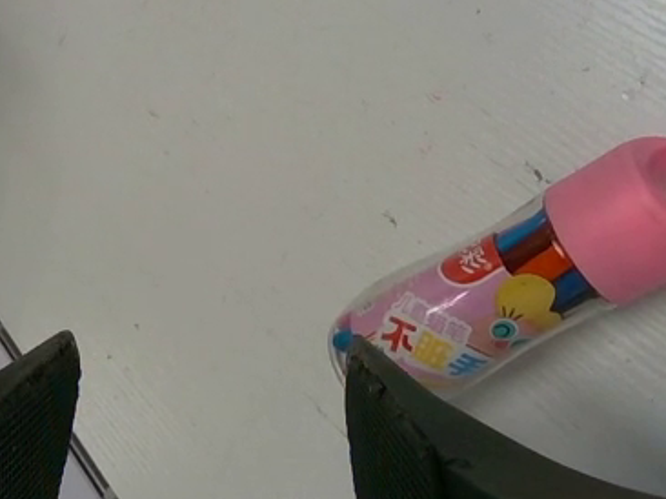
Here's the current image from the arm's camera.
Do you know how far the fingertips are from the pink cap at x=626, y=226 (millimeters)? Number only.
130
